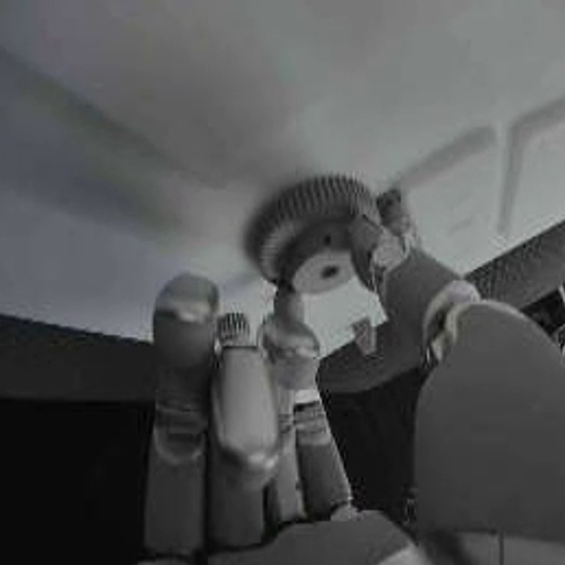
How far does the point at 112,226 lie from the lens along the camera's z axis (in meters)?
0.109

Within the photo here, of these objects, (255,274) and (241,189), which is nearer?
(241,189)

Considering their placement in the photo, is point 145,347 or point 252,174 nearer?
point 252,174

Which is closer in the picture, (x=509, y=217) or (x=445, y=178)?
(x=445, y=178)

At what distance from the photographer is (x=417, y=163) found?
0.121m

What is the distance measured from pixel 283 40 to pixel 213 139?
3.0 centimetres

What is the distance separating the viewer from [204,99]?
0.246 feet

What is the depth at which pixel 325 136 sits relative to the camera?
10.1cm

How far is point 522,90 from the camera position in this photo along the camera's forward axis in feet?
0.290

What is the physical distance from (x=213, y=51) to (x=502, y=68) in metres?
0.097

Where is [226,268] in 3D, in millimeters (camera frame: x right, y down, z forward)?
(-28, -6, 153)

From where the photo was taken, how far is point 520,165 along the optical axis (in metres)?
0.123

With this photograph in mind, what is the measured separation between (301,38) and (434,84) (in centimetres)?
5.0

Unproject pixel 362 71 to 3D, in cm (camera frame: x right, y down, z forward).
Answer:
(2.1, -5.1, 7.9)

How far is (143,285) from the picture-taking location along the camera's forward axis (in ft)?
0.469

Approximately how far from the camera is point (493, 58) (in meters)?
0.077

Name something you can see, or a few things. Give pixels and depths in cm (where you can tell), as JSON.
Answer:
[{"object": "gear", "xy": [312, 228], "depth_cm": 12.5}, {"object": "board", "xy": [171, 40]}]

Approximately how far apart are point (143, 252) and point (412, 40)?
11.8cm
